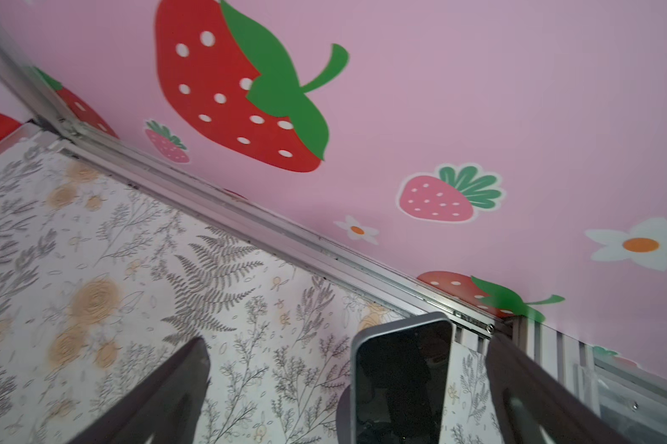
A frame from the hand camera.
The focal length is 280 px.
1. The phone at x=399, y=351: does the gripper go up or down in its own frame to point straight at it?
down
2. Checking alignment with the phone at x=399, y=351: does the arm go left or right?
right
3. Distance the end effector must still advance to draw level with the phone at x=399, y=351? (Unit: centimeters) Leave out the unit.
5.9
